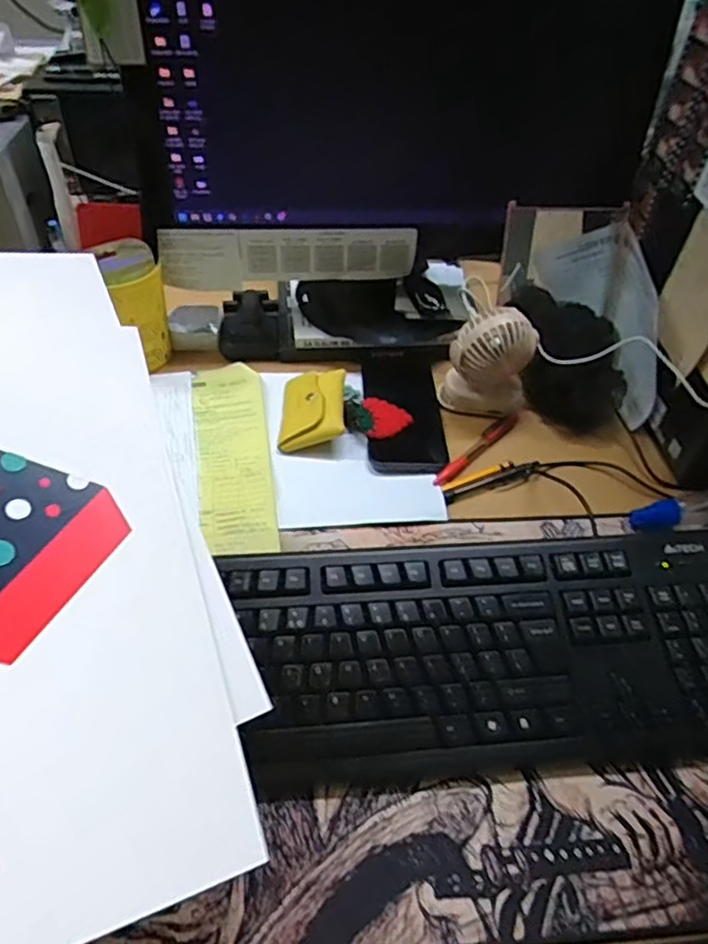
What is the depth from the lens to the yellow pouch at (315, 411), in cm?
61.1
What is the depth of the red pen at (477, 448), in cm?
60.5
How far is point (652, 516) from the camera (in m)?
0.540
